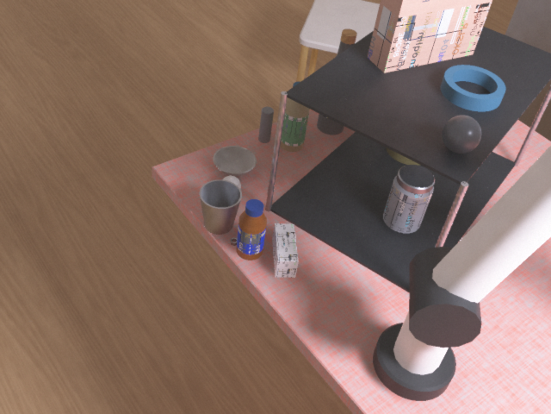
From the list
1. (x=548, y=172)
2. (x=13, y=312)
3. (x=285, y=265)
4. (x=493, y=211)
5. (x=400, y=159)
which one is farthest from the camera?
(x=13, y=312)

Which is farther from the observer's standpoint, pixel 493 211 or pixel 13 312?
pixel 13 312

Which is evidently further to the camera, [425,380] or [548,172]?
[425,380]

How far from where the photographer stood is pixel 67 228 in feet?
7.167

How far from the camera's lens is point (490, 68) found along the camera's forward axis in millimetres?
1166

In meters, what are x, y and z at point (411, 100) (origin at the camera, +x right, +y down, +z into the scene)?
(0.225, -0.176, 1.063)

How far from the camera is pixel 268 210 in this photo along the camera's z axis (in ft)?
3.977

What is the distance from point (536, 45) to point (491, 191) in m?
0.918

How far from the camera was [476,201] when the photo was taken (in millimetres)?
1294

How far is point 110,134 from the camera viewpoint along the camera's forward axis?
256.8 cm

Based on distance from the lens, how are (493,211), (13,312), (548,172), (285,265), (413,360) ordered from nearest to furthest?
1. (548,172)
2. (493,211)
3. (413,360)
4. (285,265)
5. (13,312)

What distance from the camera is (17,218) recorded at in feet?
7.188

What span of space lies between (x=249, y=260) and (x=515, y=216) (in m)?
0.509

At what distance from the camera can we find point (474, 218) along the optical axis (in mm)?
1256

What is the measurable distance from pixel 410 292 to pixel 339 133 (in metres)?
0.607

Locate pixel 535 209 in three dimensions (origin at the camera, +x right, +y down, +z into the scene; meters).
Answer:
(0.288, 0.002, 0.714)

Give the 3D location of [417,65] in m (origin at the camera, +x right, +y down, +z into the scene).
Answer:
(0.253, -0.250, 1.144)

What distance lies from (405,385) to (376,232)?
13.23 inches

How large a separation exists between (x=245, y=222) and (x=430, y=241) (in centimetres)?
36.4

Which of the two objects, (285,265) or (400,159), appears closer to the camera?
(285,265)

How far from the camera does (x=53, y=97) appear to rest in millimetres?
2702

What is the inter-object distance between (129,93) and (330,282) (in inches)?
75.74

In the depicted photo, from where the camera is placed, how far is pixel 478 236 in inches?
30.78
